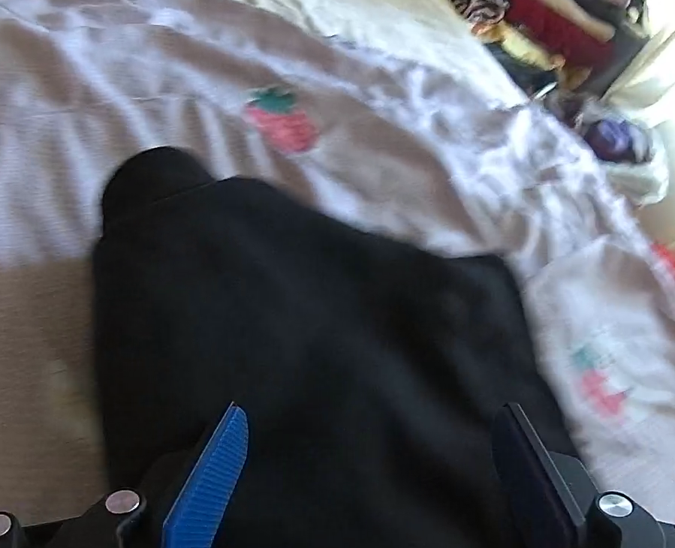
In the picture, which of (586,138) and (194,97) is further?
(586,138)

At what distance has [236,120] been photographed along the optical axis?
0.292 meters

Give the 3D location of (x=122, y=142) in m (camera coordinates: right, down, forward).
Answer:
(-0.125, -0.077, 0.239)

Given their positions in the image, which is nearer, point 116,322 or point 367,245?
point 116,322

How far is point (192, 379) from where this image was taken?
0.129 m

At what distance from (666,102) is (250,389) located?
5.897 ft

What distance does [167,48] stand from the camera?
308 millimetres

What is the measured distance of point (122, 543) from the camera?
6.2cm

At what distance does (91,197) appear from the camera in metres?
0.212

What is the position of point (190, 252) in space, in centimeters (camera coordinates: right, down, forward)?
(-5.1, -0.8, 15.5)

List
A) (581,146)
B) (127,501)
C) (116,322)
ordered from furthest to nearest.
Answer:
(581,146) > (116,322) > (127,501)

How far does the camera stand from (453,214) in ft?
1.070

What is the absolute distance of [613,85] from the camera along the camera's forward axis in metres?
1.450

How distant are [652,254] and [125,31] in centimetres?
63.0

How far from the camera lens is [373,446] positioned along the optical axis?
143mm

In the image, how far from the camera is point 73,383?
0.510 feet

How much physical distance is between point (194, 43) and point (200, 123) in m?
0.099

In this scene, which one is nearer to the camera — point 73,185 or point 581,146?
point 73,185

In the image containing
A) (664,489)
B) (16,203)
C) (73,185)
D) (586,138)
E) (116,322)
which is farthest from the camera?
(586,138)

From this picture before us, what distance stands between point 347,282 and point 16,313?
14.1cm

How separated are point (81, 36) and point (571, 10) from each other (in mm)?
1654

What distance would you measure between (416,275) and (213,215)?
0.088 metres

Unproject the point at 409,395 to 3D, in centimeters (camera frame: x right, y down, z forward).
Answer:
(2.6, 4.4, 16.2)
